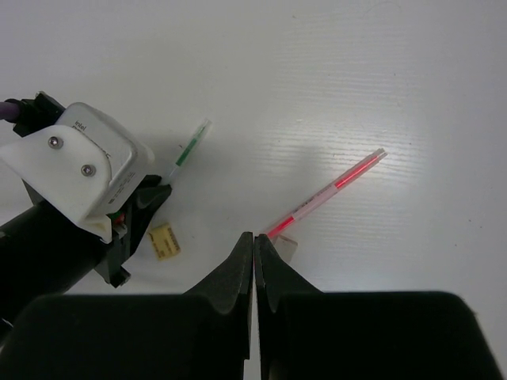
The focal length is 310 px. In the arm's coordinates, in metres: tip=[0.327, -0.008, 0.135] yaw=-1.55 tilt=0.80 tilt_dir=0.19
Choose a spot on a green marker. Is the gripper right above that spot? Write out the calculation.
Green marker: pixel (201, 131)
Spot straight below the gripper: (281, 204)
Offset right in the image ~ -0.078 m
Offset up in the image ~ 0.072 m
Image right, in the arm's axes = (cos(yaw), sin(yaw)) = (cos(-1.55), sin(-1.55)) = (0.021, -1.000)
Image up, in the arm's axes = (-sin(yaw), cos(yaw)) = (1.000, 0.021)
Move = offset right * image right + offset up * image up = -0.078 * (0.021, -1.000) + 0.072 * (1.000, 0.021) = (0.070, 0.080) m
New position = tip + move = (0.327, -0.008) + (0.070, 0.080) = (0.397, 0.072) m
Length of the move = sqrt(0.070**2 + 0.080**2) = 0.106 m
Lined up (within 0.02 m)? 0.106 >= 0.02, so no
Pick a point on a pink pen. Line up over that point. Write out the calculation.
Pink pen: pixel (372, 160)
Spot straight below the gripper: (281, 204)
Offset right in the image ~ 0.082 m
Offset up in the image ~ 0.041 m
Image right, in the arm's axes = (cos(yaw), sin(yaw)) = (cos(-1.55), sin(-1.55)) = (0.021, -1.000)
Image up, in the arm's axes = (-sin(yaw), cos(yaw)) = (1.000, 0.021)
Move = offset right * image right + offset up * image up = 0.082 * (0.021, -1.000) + 0.041 * (1.000, 0.021) = (0.043, -0.081) m
New position = tip + move = (0.327, -0.008) + (0.043, -0.081) = (0.370, -0.089) m
Length of the move = sqrt(0.043**2 + (-0.081)**2) = 0.092 m
Lined up before the move (within 0.02 m)? 0.092 >= 0.02, so no
